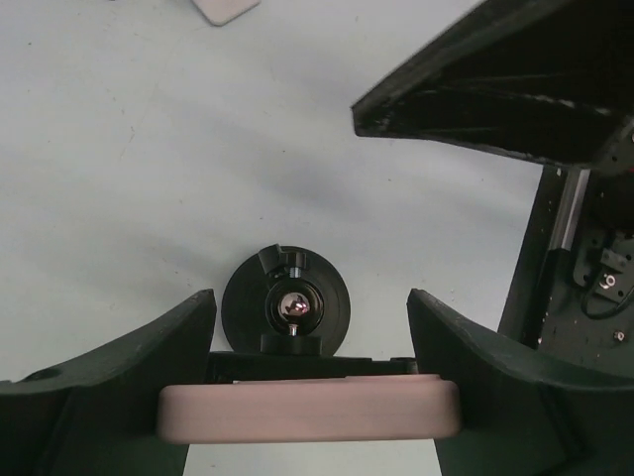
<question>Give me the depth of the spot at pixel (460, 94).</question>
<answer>roughly 12.2 centimeters</answer>
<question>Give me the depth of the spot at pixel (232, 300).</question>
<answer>roughly 34.1 centimeters</answer>
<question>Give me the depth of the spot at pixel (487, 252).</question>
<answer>roughly 39.1 centimeters</answer>
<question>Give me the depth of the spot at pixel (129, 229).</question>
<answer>roughly 34.6 centimeters</answer>
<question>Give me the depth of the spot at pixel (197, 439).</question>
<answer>roughly 8.5 centimeters</answer>
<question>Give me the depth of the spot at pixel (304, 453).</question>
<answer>roughly 33.3 centimeters</answer>
